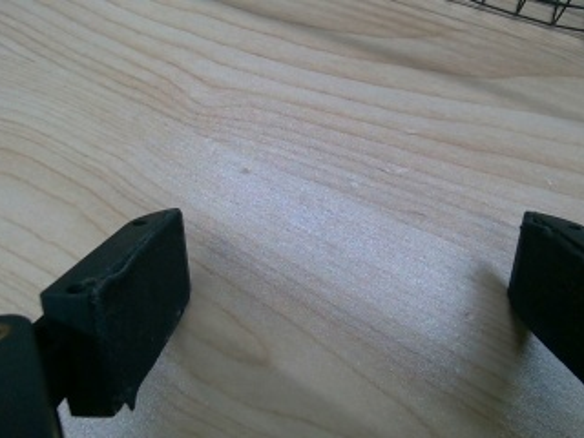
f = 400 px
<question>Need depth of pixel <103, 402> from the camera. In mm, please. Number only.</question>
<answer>65</answer>
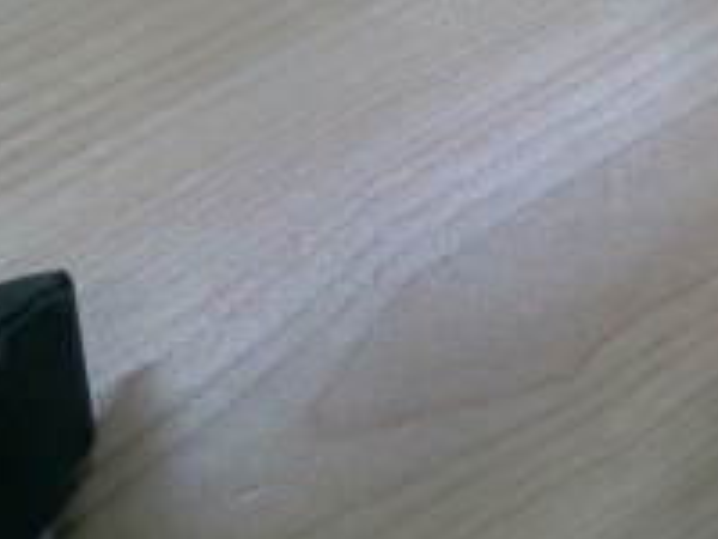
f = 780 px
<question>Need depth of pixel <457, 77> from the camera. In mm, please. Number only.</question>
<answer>120</answer>
